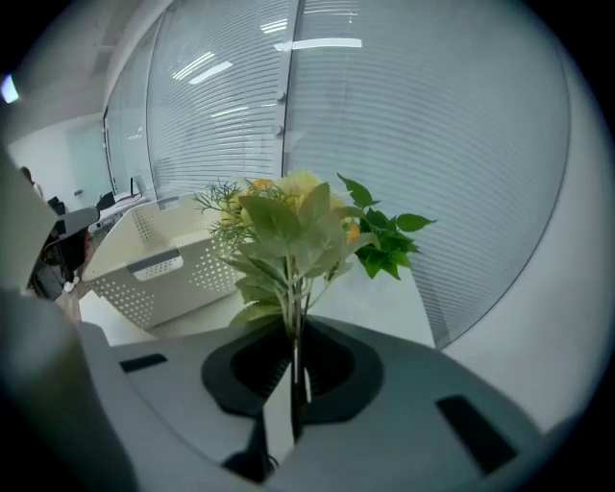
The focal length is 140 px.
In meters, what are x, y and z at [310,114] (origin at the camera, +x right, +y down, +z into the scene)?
(0.028, -0.369, 0.329)

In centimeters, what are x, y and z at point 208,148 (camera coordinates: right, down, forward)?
(-39.8, -41.3, 48.9)

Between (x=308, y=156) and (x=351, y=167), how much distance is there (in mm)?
129

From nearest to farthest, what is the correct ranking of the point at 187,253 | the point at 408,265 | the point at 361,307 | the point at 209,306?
the point at 187,253 < the point at 408,265 < the point at 209,306 < the point at 361,307

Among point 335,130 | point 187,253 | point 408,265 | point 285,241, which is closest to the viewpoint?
point 285,241

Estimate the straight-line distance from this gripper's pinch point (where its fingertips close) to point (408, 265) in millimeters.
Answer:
199

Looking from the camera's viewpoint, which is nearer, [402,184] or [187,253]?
[187,253]

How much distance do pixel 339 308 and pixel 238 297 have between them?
0.669 feet

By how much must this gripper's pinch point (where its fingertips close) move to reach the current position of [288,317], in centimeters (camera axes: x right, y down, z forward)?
(-0.2, -0.1, -1.1)

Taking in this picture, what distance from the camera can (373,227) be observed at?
252mm

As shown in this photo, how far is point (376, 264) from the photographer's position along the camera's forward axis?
22.1 cm

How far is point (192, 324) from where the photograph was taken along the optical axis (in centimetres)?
20.6

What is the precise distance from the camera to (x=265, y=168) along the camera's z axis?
459 millimetres

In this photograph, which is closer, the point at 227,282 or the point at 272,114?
the point at 227,282

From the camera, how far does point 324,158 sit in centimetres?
38.2

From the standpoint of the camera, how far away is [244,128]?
0.404m

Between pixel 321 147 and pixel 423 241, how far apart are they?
0.431m

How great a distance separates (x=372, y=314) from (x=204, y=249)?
12.62 inches

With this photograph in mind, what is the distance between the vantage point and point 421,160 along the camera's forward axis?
0.946ft

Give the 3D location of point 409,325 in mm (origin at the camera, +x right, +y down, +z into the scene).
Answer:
(223, 165, 234)

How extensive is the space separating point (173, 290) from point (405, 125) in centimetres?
60.5

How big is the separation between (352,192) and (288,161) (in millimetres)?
286

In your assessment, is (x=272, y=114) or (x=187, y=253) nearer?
(x=187, y=253)

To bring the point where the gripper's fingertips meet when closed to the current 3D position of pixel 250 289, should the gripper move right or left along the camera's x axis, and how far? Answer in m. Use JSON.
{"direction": "left", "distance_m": 0.032}

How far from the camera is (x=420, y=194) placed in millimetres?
330

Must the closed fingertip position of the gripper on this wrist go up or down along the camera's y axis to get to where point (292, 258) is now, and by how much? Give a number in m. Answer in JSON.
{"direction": "up", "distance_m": 0.044}

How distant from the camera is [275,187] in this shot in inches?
4.28
